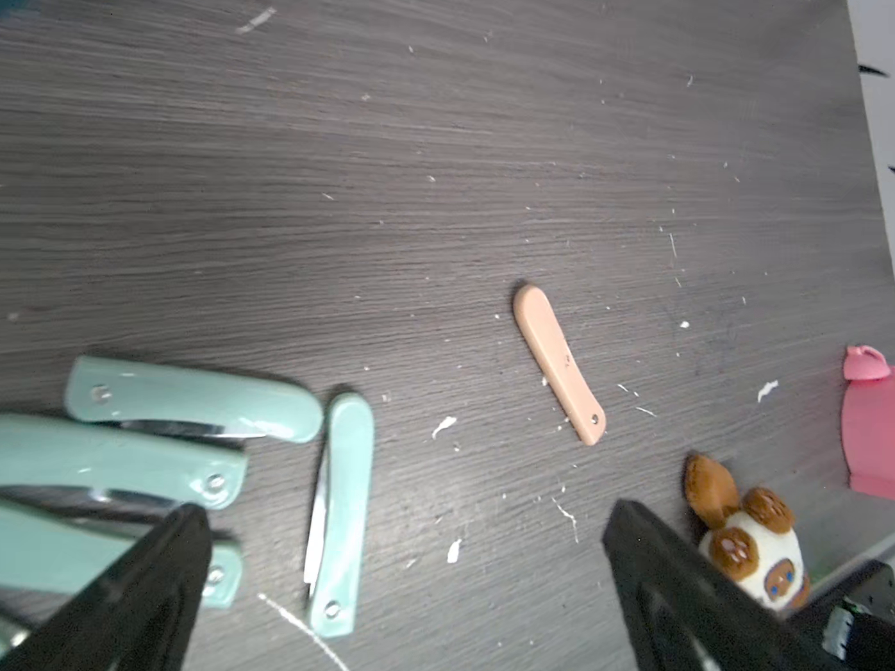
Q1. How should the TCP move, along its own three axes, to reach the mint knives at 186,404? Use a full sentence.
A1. Using the gripper's own axes, the move from the fingertips to the mint knives at 186,404 is 8.6 centimeters to the left, 3.0 centimeters down and 7.3 centimeters forward.

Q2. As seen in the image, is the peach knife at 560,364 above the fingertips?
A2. Yes.

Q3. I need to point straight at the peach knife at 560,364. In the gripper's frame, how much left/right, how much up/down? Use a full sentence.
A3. To line the gripper up with the peach knife at 560,364 in its own frame, it should move 9.5 centimeters to the right and 6.6 centimeters down.

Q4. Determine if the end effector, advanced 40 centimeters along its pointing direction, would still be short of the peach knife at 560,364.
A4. no

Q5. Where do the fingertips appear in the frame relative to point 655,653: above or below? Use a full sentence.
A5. In the frame, the fingertips are above point 655,653.

